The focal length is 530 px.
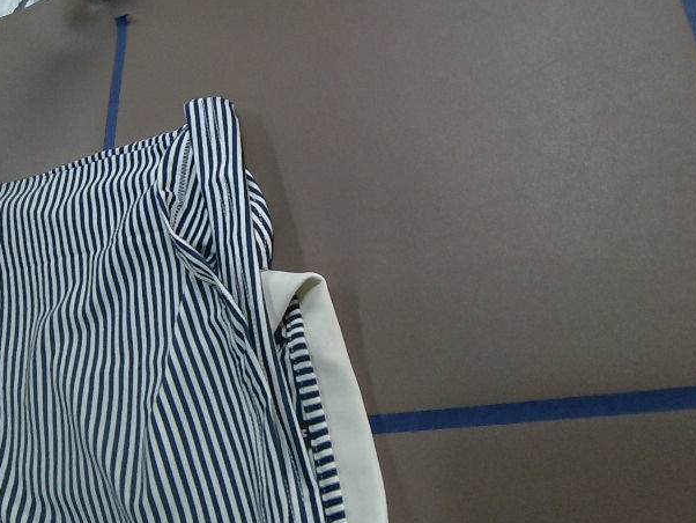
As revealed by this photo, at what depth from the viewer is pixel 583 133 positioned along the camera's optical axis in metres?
0.301

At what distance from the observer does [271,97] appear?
376mm

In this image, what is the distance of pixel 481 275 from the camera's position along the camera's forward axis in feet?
0.955

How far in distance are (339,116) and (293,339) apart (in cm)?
15.2

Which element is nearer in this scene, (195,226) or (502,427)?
(502,427)

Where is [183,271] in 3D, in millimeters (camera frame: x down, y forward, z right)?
(6, 345, -107)

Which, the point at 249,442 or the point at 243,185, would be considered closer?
the point at 249,442

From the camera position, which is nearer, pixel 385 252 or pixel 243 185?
pixel 385 252

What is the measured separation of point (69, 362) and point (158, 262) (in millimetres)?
84

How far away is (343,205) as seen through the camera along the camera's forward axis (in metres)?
0.331

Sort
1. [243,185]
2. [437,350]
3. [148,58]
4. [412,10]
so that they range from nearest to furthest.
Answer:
[437,350] → [243,185] → [412,10] → [148,58]

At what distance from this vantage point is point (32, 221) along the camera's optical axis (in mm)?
385

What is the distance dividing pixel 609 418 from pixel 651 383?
2.5cm

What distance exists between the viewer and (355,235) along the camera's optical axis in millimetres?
321

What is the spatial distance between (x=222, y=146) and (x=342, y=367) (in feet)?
0.555

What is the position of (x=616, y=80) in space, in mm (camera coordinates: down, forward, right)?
(-103, 305, 153)

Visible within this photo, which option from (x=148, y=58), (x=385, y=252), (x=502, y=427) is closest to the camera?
(x=502, y=427)

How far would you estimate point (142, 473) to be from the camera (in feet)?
0.973

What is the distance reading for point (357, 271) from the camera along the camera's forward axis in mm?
314

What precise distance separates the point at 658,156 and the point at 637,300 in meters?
0.080

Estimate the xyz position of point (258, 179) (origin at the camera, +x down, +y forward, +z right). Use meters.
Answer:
(-0.055, 0.358, -0.060)

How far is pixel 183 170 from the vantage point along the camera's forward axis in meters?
0.355

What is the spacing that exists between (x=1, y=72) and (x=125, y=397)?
1.136ft
